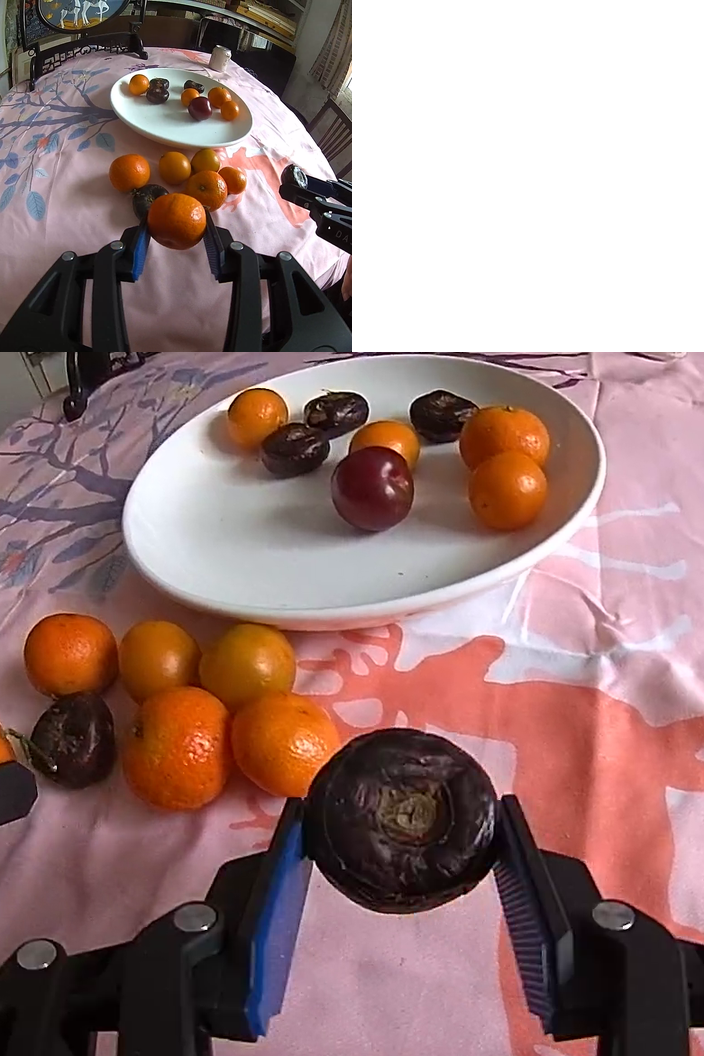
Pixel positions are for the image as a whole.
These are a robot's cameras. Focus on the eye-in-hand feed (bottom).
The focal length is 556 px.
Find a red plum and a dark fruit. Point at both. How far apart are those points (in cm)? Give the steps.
Red plum: at (371, 487), depth ≈ 24.0 cm
Dark fruit: at (401, 819), depth ≈ 10.7 cm
Offset across the image ≈ 11.3 cm
Depth offset = 24.0 - 10.7 = 13.3 cm
Straight-line distance = √(offset across the image² + depth offset²) = √(11.3² + 13.3²) = 17.5 cm
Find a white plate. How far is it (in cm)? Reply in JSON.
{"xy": [198, 570], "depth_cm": 25.3}
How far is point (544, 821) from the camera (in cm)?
17.4
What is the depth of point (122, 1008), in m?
0.054
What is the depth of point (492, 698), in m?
0.207
